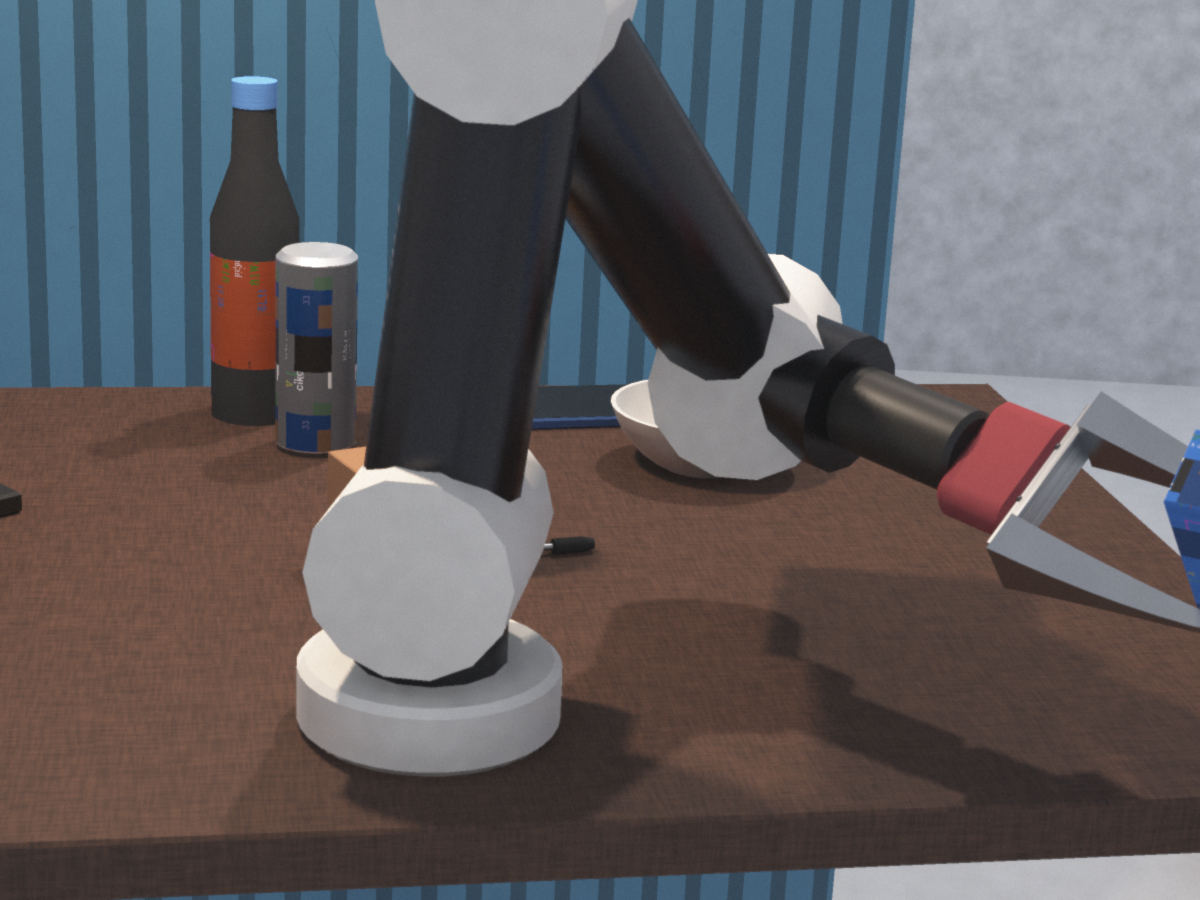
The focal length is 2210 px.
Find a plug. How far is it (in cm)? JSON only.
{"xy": [570, 545], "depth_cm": 130.8}
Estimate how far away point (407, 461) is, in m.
1.013
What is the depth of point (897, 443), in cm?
111.5
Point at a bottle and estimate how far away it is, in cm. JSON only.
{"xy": [248, 259], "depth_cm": 147.3}
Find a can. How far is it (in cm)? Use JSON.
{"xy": [316, 348], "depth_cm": 142.8}
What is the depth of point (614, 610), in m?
1.235
